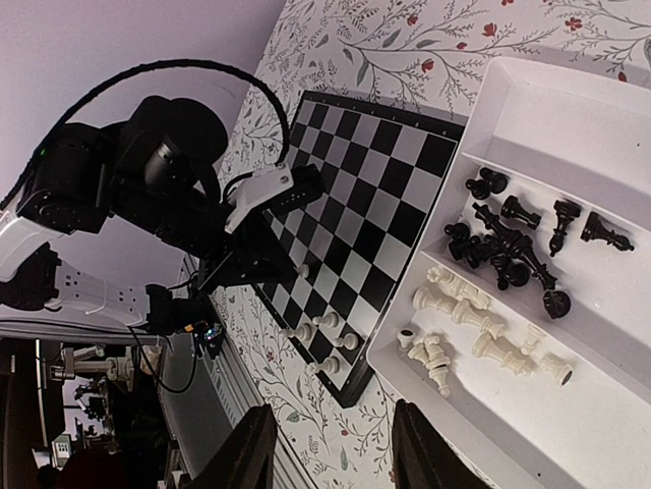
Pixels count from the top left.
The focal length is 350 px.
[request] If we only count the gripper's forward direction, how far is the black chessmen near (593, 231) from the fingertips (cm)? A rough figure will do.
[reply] 9 cm.
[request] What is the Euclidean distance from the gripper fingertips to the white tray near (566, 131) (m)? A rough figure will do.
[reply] 0.24 m.
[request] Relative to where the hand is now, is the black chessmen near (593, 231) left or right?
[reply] Right.
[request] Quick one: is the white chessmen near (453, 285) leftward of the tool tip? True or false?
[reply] False.
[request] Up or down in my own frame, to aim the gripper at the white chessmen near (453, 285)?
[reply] Down.
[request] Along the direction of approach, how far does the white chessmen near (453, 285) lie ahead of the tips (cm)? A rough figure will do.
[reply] 14 cm.
